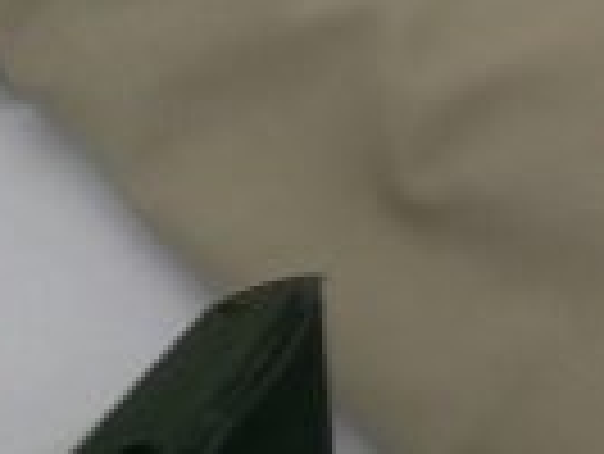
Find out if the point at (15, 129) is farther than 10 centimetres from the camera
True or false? True
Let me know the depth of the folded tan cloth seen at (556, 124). 14.3 centimetres
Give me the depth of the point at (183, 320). 17.1 centimetres
